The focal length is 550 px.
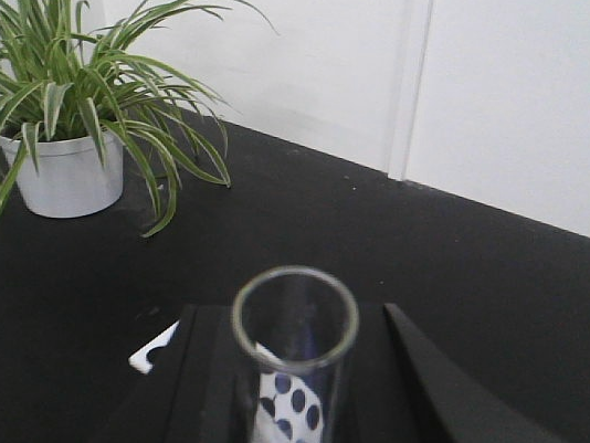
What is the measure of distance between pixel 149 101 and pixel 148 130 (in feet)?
0.26

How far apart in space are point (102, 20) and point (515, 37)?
0.87 meters

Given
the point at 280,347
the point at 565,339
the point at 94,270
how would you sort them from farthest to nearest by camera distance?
the point at 94,270, the point at 565,339, the point at 280,347

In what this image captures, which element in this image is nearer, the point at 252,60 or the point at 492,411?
the point at 492,411

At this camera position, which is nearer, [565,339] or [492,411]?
[492,411]

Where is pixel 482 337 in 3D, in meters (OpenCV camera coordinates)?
(0.212, 0.131, 0.632)

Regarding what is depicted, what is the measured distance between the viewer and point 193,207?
2.747ft

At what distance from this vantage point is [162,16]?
753 mm

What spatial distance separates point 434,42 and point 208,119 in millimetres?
500

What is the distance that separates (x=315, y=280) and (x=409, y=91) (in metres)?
0.82

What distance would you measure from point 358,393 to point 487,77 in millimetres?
787

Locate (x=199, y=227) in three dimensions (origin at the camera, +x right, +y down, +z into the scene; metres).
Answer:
(-0.139, 0.008, 0.791)

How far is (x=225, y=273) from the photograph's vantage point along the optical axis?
2.313 ft

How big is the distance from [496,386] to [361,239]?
0.908 feet

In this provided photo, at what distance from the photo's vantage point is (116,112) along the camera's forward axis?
2.160ft

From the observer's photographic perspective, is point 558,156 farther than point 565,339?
Yes

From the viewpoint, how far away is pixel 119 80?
0.74m

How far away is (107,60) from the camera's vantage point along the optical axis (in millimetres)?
657

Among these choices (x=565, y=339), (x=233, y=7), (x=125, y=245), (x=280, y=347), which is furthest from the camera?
(x=233, y=7)

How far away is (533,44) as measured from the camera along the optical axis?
2.427 feet

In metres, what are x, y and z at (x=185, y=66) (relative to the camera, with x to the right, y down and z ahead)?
(-0.229, -0.324, 1.126)

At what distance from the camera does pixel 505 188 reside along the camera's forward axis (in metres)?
0.85

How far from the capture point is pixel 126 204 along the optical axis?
83.2 centimetres
